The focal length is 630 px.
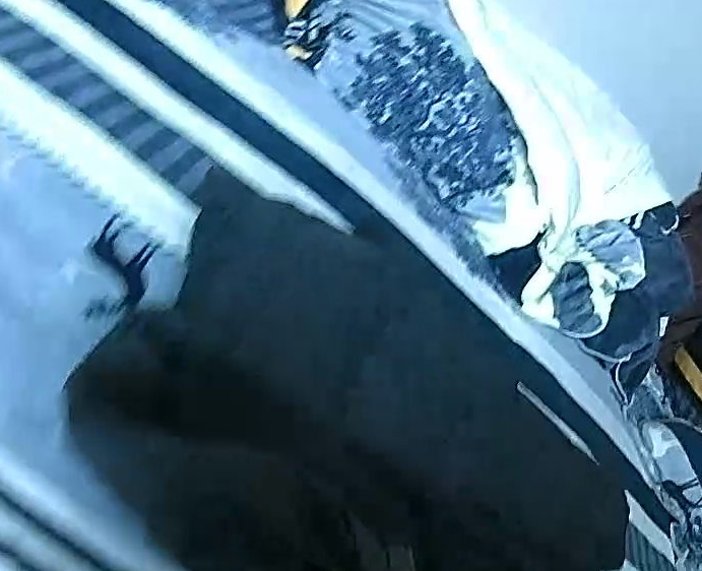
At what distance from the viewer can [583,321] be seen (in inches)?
40.83

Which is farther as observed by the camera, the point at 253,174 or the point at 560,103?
the point at 560,103

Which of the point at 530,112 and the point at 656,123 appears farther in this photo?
the point at 656,123

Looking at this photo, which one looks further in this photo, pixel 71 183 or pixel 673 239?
pixel 673 239

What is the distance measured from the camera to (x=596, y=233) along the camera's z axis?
42.08 inches

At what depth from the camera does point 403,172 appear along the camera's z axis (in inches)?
39.51

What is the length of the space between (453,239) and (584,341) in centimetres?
34.2

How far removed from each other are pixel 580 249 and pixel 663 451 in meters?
0.419

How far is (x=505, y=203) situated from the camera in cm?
100.5

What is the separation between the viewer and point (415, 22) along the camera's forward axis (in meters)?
0.949

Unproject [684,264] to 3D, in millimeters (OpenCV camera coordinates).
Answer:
(719, -72, 1225)

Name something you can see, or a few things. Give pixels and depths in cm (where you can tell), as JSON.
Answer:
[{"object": "large black quilted garment", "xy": [361, 387]}, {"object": "rumpled blue patterned duvet", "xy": [432, 92], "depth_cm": 96.5}]

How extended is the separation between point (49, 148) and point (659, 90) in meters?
2.050

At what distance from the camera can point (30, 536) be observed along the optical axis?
281 mm

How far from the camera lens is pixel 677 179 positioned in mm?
2117

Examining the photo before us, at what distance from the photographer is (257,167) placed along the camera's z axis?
696 millimetres

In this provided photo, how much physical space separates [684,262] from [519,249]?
49.0cm

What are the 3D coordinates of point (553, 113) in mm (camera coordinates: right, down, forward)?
(353, -317, 1046)
